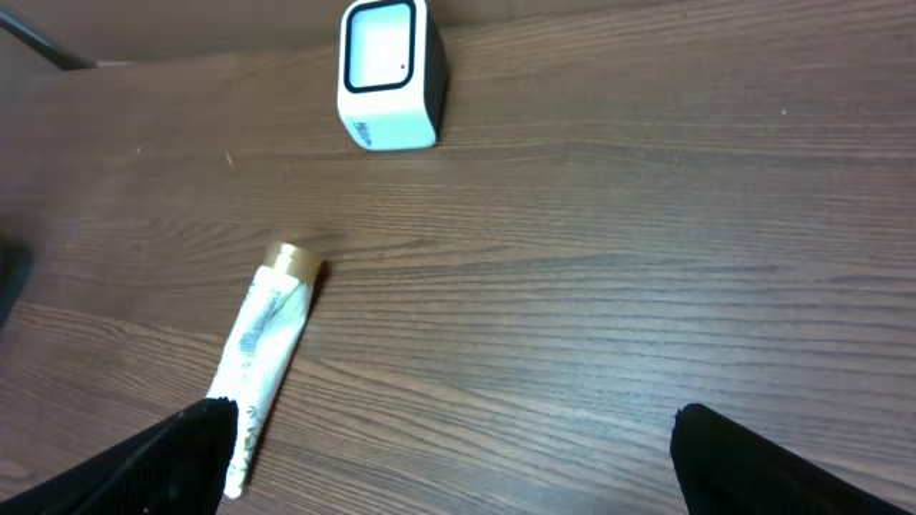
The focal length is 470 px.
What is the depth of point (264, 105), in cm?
56.9
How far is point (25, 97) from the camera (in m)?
0.784
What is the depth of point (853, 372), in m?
0.286
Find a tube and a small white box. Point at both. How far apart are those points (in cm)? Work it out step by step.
Tube: pixel (272, 316), depth ≈ 39.7 cm
Small white box: pixel (392, 73), depth ≈ 41.6 cm
Offset in the image plane ≈ 23.8 cm
Depth offset = 41.6 - 39.7 = 1.9 cm
Total distance = sqrt(offset in the image plane^2 + depth offset^2) = sqrt(23.8^2 + 1.9^2) = 23.9 cm
